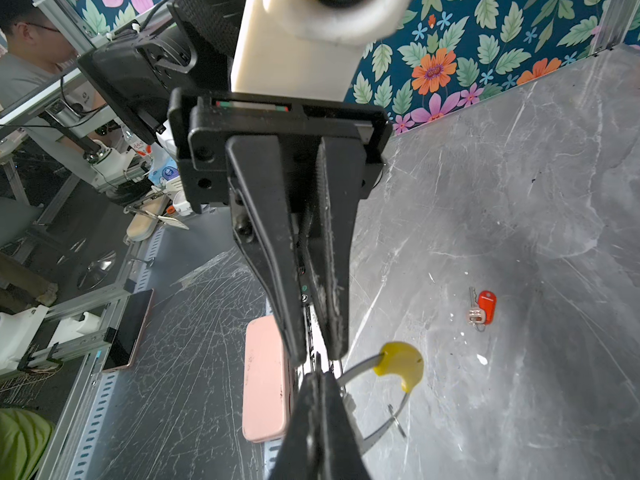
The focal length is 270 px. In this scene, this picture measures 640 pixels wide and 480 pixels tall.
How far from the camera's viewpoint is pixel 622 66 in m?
0.536

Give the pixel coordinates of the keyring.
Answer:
(400, 367)

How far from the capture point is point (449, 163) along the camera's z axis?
0.555 meters

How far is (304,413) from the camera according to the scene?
0.074m

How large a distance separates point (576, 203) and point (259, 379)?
551 mm

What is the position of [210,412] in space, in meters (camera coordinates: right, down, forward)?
(-0.176, 0.260, 0.441)

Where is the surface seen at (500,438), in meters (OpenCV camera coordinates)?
(0.204, 0.211, 0.314)

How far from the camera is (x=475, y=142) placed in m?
0.561

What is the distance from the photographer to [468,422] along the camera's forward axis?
0.331 metres

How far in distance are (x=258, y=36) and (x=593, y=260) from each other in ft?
1.621

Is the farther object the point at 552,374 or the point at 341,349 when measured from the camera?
the point at 552,374

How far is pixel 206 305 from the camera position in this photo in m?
0.567

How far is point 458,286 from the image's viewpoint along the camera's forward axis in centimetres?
41.9

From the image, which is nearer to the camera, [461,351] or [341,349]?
[341,349]

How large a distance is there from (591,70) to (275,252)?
0.820 meters

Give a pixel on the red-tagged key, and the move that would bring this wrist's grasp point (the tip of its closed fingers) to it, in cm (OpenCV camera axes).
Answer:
(485,304), offset (23.7, 3.8, 29.4)

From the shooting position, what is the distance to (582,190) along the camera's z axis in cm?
43.0

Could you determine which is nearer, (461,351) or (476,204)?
(461,351)

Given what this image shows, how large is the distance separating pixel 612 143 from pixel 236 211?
2.109 feet
